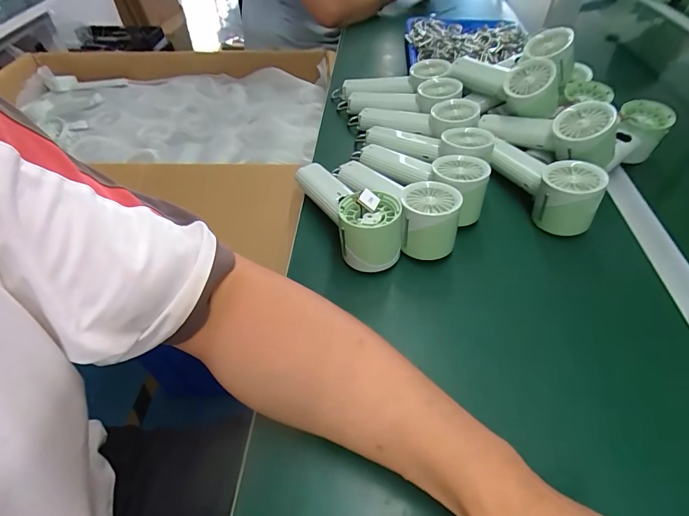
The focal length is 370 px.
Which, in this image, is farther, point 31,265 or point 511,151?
point 511,151

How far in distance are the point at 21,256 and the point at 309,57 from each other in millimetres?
762

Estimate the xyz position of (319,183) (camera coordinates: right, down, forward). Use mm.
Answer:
(-31, -90, 444)

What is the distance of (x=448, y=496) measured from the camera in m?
0.216

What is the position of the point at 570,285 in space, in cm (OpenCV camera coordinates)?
(23.4, 2.8, 38.1)

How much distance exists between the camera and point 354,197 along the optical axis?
0.382m

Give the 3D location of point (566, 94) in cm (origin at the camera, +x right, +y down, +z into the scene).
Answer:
(32.6, -23.9, 53.8)

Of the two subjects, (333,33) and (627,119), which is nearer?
(627,119)

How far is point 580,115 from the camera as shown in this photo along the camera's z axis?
439mm

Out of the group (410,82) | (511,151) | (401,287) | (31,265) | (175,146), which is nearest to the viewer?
(31,265)

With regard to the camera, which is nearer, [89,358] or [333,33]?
[89,358]

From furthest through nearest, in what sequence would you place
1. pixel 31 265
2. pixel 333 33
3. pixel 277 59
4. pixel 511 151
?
pixel 333 33 → pixel 277 59 → pixel 511 151 → pixel 31 265

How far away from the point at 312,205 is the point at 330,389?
0.258 meters

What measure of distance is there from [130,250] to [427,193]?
11.13 inches

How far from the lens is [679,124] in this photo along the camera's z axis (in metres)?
1.404

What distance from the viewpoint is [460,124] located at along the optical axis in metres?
0.469

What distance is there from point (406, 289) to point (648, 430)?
0.230 meters

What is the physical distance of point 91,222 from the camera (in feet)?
0.719

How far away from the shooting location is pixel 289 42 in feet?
3.381

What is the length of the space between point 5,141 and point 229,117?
2.187 ft

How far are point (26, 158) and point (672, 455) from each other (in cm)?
49.1

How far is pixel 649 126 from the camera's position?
496 mm

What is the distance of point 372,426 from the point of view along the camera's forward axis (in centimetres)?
23.5
